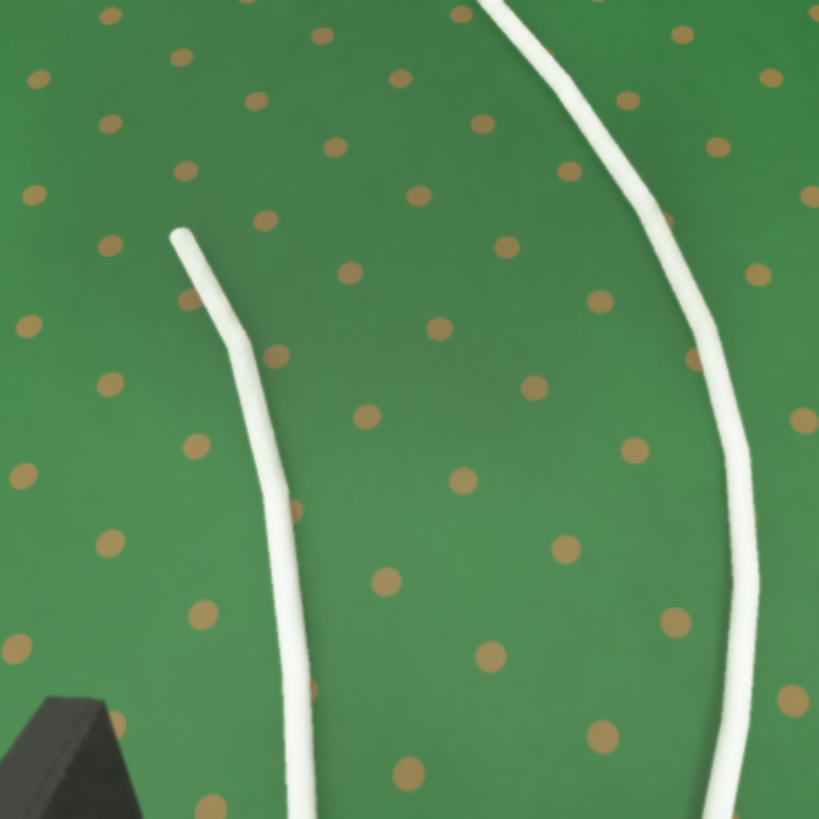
In the wrist image, what vertical offset does the surface at (561, 818) have from the end effector's pointing axis? Round it. Spell it out. -> four centimetres down
what correction lines the end effector up with the surface at (61, 387)? horizontal and vertical
Round it. Spell it out. -> nine centimetres to the left / zero centimetres up
Estimate how far the surface at (561, 818) sits to the left or right of the gripper tips. Round it. Spell it out. -> one centimetre to the right
